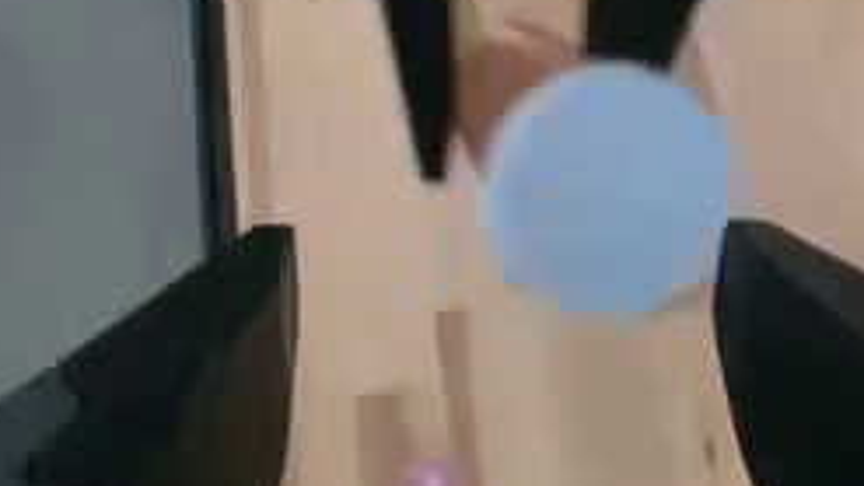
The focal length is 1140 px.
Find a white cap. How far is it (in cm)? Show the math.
Location: (613, 155)
Opposite edges: (606, 64), (606, 312)
Size in the image = 312 - 64 = 248 px
True size ≈ 2.7 cm
Distance from the camera = focal length × true size / size in the image = 1140 × 2.7 / 248 = 12.4 cm
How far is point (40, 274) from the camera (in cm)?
183.0
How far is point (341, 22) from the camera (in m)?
0.552
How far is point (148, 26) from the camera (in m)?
1.901
